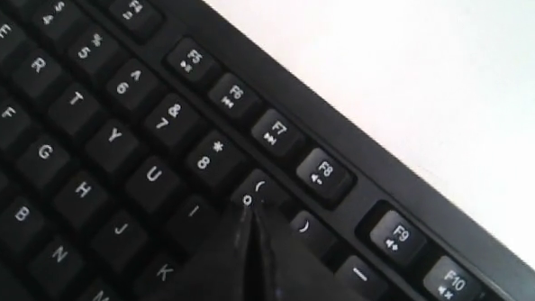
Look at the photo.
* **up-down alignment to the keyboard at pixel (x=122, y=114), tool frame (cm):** 2.7 up
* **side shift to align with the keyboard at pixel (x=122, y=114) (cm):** 4.3 to the left
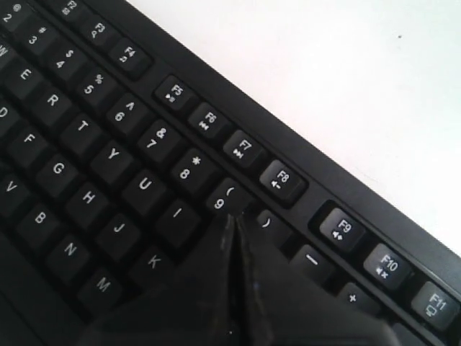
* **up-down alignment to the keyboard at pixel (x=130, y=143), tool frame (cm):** 2.8 up
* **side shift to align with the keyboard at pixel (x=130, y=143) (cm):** 4.2 to the left
